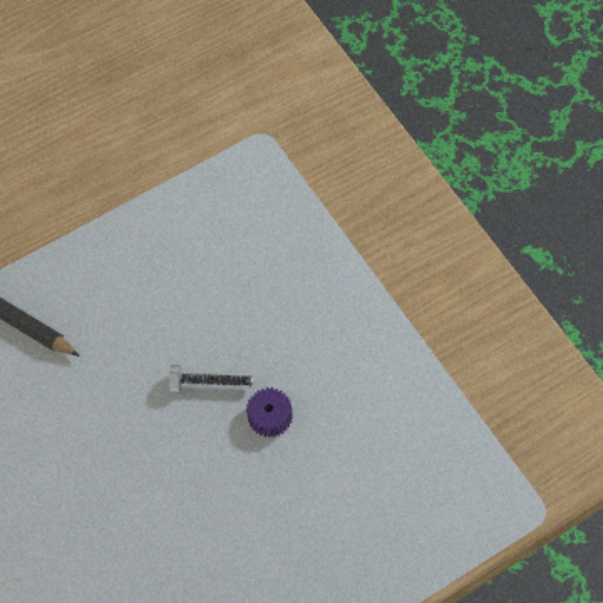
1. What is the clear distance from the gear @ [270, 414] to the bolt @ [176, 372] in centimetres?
0.7 cm.
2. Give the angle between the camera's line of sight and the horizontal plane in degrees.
63°.
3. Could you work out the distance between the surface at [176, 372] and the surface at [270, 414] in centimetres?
7.0 cm.
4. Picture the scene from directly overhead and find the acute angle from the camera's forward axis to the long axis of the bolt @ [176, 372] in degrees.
82°.
